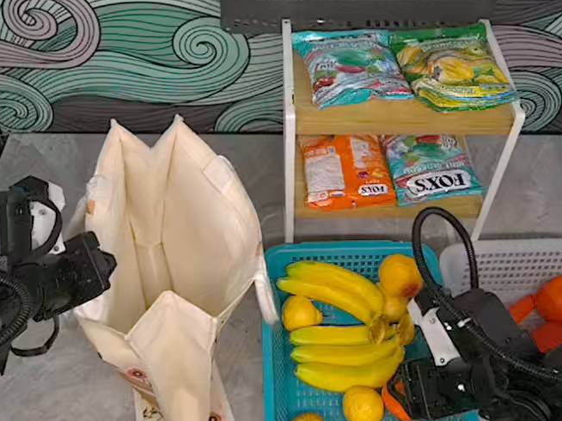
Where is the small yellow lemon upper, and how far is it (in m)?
(298, 313), 0.939 m
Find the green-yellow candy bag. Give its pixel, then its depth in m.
(450, 70), 0.792 m
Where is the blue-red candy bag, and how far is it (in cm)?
(341, 68), 79.3 cm
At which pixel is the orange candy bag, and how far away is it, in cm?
(340, 171), 93.3 cm
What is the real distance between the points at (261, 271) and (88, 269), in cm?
19.6
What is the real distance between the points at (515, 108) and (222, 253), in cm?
41.5
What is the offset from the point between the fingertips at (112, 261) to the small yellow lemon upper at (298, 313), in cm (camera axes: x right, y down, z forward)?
23.6, 10.0, 18.6
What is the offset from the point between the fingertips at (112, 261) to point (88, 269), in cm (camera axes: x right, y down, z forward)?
0.2, -0.5, -10.8
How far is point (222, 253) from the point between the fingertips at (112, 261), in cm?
15.3
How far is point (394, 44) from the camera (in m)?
0.863
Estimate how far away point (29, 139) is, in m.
1.225
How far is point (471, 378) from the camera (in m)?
0.668
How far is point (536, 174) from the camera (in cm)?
118.1
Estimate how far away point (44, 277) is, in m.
0.607
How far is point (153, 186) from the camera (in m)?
0.874
